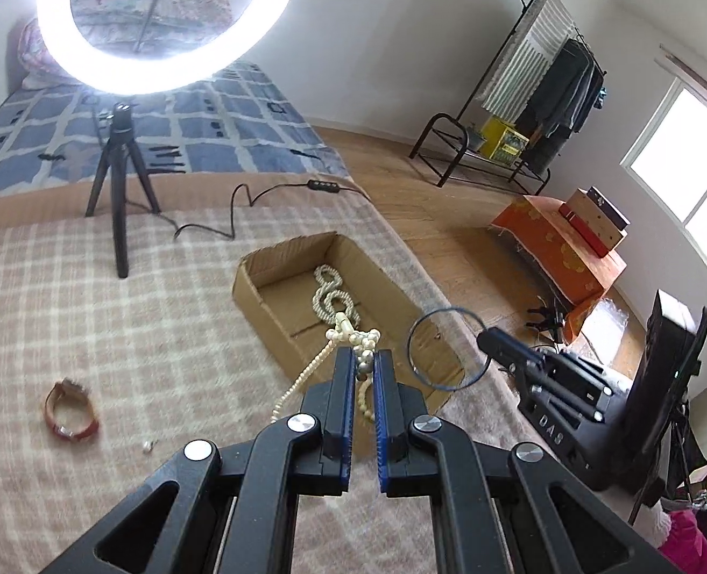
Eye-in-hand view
depth reading for the tripod at (118, 188): 30 cm
deeper of the spot at (531, 220) and the spot at (382, 102): the spot at (382, 102)
sensor-to-spot at (616, 301) distance: 217 cm
the spot at (496, 95) distance from viewpoint: 161 cm
additional distance the spot at (621, 98) beyond the spot at (459, 270): 61 cm
depth of the spot at (476, 300): 123 cm
